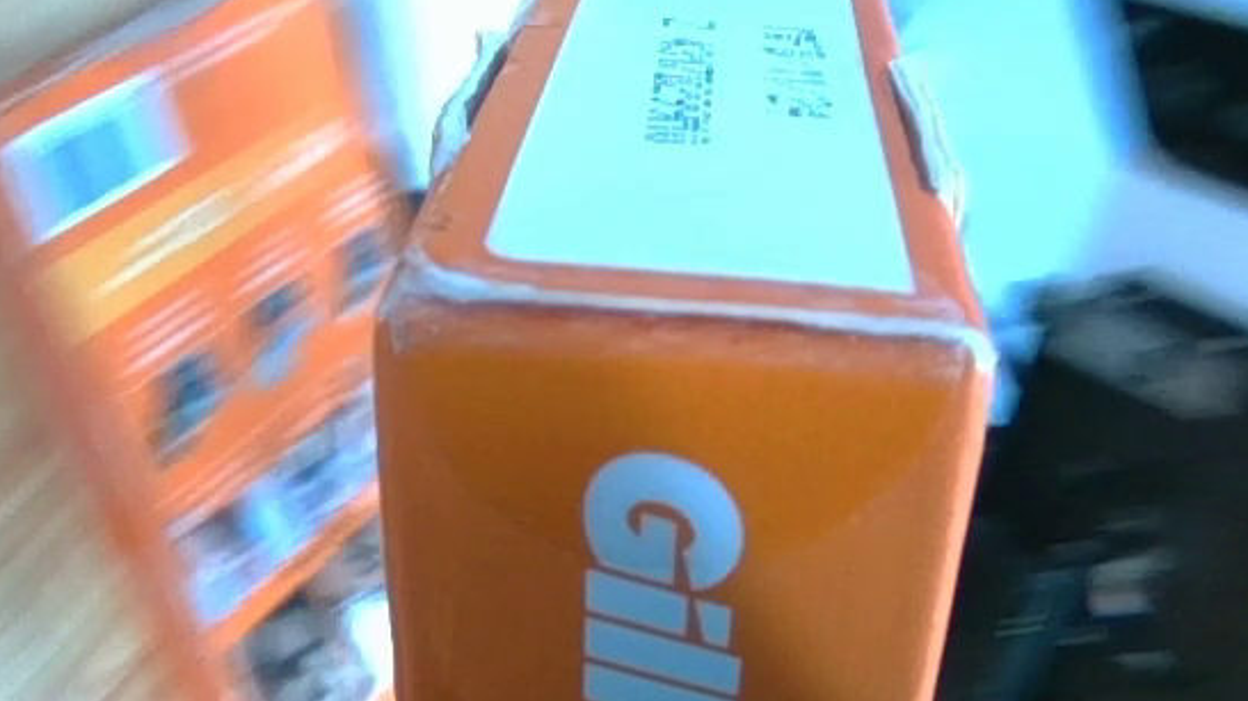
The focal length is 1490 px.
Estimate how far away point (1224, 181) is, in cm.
23.5
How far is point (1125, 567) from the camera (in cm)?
23.8
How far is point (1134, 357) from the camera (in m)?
0.247
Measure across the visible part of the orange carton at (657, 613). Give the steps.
Actual span ≈ 2.5 cm
Edges: (396, 613), (945, 613)
Span in the image = 945 - 396 = 549 px
